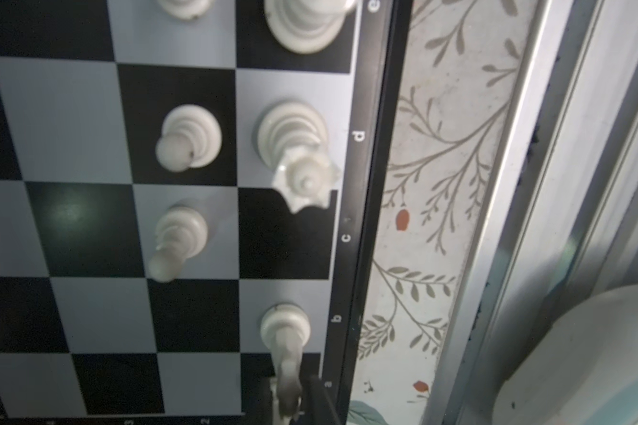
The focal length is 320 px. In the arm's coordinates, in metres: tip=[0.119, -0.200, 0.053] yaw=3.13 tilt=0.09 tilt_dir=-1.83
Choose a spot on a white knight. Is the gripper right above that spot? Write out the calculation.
White knight: pixel (285, 330)
Going straight down, the gripper lands at: (284, 399)
Offset right in the picture ≈ 0.001 m
Offset up in the picture ≈ 0.008 m
Picture right, in the arm's axes = (cos(yaw), sin(yaw)) = (cos(3.13), sin(3.13)) = (-1.000, 0.012)
Picture up, in the arm's axes = (-sin(yaw), cos(yaw)) = (-0.012, -1.000)
Move = offset right × picture right + offset up × picture up = 0.001 × (-1.000, 0.012) + 0.008 × (-0.012, -1.000) = (-0.001, -0.008) m
Goal = tip + move = (0.119, -0.200) + (-0.001, -0.008) = (0.118, -0.208) m
Length of the move = √((-0.001)² + (-0.008)²) = 0.008 m
Lined up (within 0.02 m)? 0.008 < 0.02, so yes
